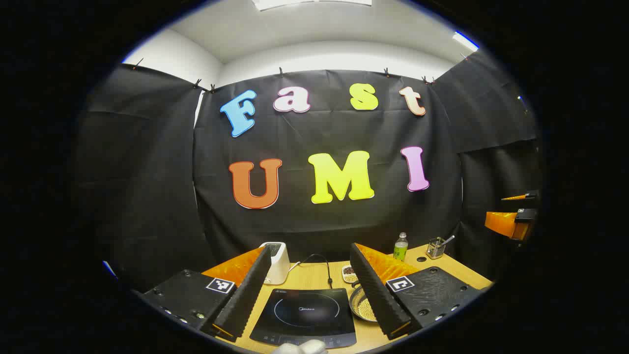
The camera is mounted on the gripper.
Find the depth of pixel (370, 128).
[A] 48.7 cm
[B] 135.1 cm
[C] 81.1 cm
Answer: [C] 81.1 cm
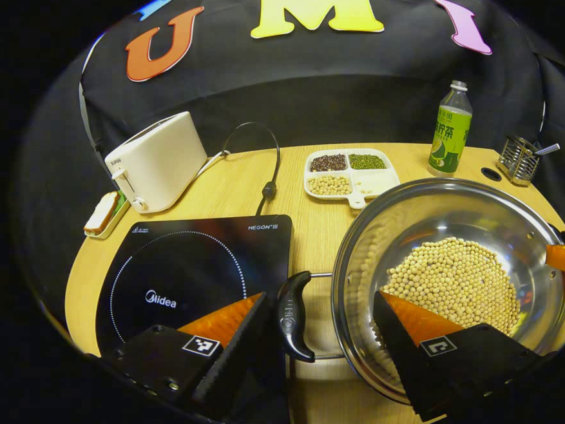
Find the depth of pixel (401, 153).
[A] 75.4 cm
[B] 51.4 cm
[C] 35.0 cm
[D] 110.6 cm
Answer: [C] 35.0 cm
